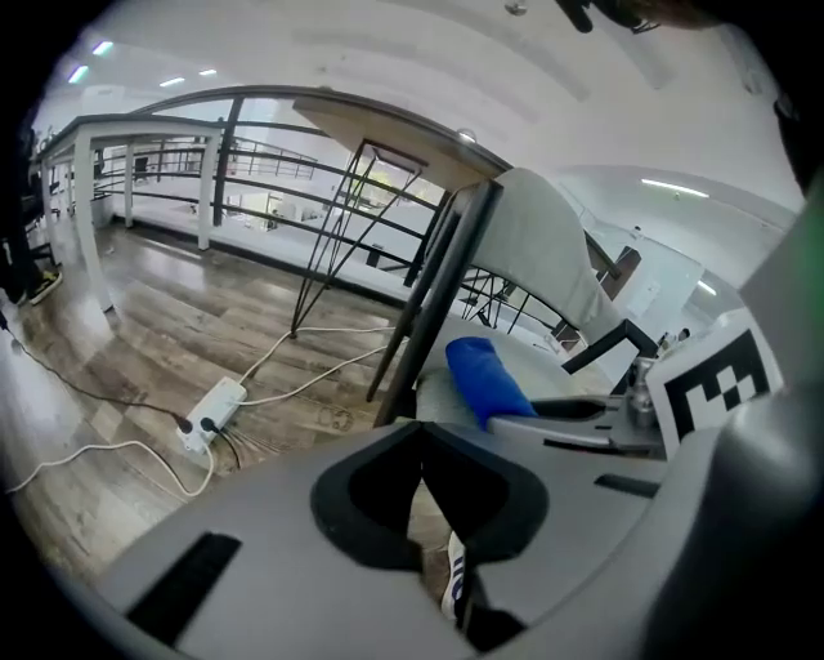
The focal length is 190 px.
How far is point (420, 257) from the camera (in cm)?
111.2
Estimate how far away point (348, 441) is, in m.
0.08
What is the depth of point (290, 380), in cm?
54.7
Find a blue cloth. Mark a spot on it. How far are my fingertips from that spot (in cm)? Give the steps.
Where the fingertips would meet: pixel (428, 418), depth: about 11.0 cm
Blue cloth: pixel (482, 379), depth: about 16.3 cm
Forward = object depth - fingertip depth = 16.3 - 11.0 = 5.3 cm
Right of the fingertips: about 5.1 cm
Down from the fingertips: about -0.9 cm
Total distance = sqrt(forward^2 + right^2 + down^2) = sqrt(5.3^2 + 5.1^2 + (-0.9)^2) = 7.4 cm
